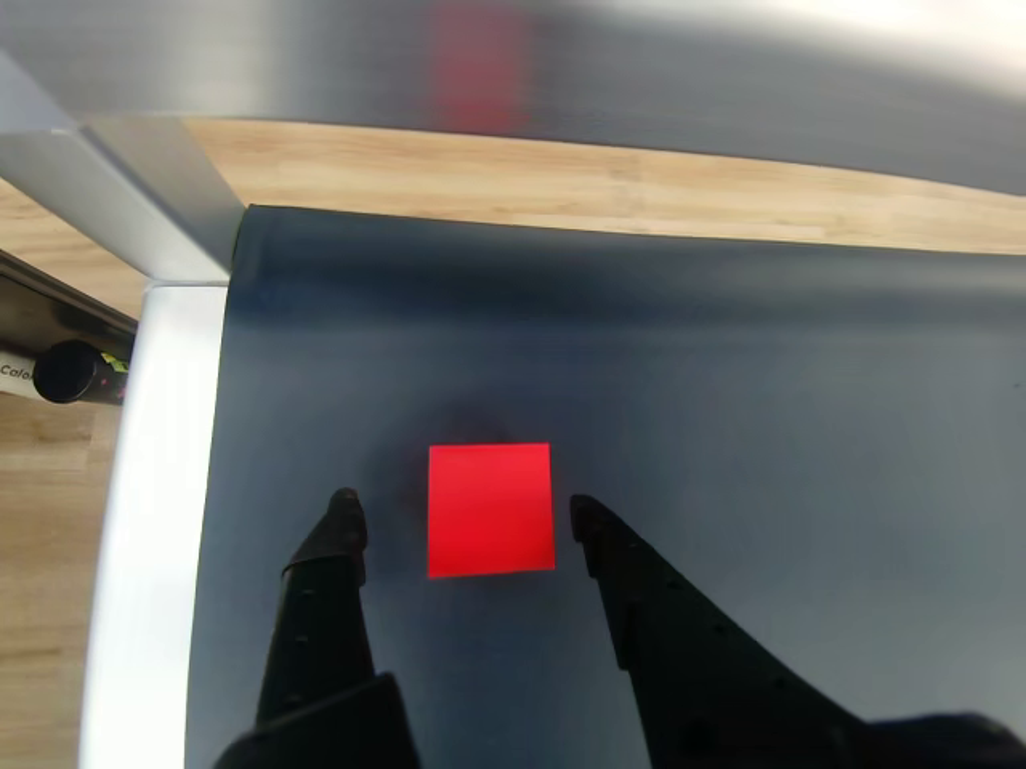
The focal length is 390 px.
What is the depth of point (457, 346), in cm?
13.4
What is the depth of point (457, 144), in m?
1.045
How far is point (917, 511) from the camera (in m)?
0.145
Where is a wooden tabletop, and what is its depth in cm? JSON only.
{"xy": [642, 183], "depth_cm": 109.8}
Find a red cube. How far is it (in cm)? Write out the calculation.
Location: (489, 507)
Edges: (490, 444), (490, 574)
Span in the image = 574 - 444 = 130 px
Real span ≈ 3.0 cm
Distance = focal length × real span / span in the image = 390 × 3.0 / 130 = 9.0 cm
